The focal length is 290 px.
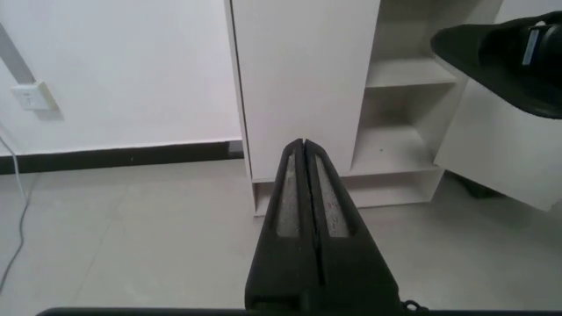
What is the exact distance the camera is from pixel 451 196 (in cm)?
71.1

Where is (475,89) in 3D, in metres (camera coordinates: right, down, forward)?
(0.339, -0.123, 0.484)

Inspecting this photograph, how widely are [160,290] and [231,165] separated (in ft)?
1.149

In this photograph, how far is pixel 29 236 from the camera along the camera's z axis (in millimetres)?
637

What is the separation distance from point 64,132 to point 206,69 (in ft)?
1.323

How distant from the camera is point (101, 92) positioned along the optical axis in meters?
0.669

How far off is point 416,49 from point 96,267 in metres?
0.830

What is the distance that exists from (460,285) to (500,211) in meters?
0.254

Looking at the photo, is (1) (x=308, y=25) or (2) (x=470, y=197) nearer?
(1) (x=308, y=25)

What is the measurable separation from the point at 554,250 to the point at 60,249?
3.459ft

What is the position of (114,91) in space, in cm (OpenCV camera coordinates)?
(-38.2, -16.3, 67.1)

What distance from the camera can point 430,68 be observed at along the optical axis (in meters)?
0.565

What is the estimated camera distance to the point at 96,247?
61.3 cm

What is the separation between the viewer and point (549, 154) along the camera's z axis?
45.5 centimetres

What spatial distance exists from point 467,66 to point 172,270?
0.584 m

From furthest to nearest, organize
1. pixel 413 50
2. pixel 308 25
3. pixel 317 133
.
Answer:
pixel 413 50 > pixel 317 133 > pixel 308 25

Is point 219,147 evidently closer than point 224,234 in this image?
No

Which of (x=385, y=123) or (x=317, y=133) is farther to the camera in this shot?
(x=385, y=123)

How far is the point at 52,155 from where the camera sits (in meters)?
0.748

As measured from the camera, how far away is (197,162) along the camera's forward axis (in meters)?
0.796

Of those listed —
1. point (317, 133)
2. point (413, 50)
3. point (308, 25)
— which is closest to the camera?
point (308, 25)

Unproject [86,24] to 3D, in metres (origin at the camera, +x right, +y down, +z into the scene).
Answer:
(-0.391, -0.281, 0.585)

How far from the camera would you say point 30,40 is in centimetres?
59.3
